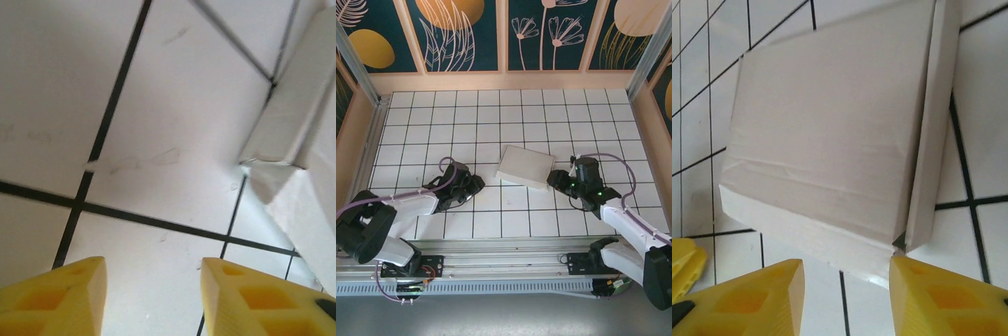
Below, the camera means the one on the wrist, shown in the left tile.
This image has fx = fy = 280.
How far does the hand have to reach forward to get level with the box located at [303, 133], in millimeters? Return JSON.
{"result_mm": 69}
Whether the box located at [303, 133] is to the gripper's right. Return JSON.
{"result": true}
